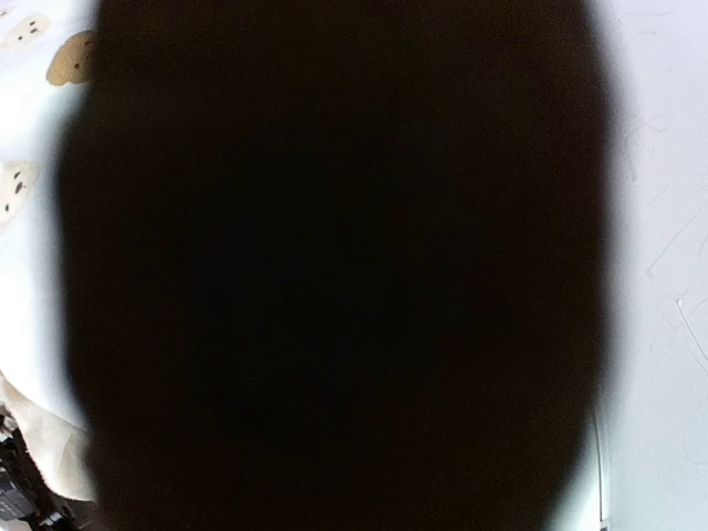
The distance from the camera to pixel (624, 398) comes out to 30 cm.
Pixel (653, 229) lies at roughly 27 cm from the camera.
Out of pixel (633, 405) and pixel (674, 341), closest to the camera is pixel (674, 341).
Relative to the camera, pixel (655, 291) sits at a depth of 27 cm.
Pixel (634, 35) appears at a camera distance of 25 cm.
The range from the camera to pixel (607, 354) is 32 cm.
